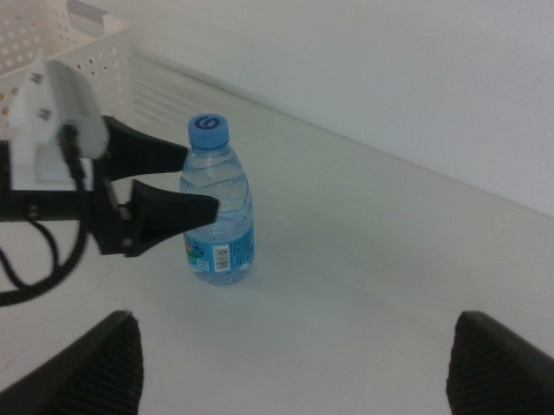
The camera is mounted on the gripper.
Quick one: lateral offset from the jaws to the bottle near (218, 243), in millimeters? Left: 53 mm
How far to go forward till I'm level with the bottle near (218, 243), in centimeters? 31.4 cm
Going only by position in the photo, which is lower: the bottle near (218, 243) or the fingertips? The fingertips
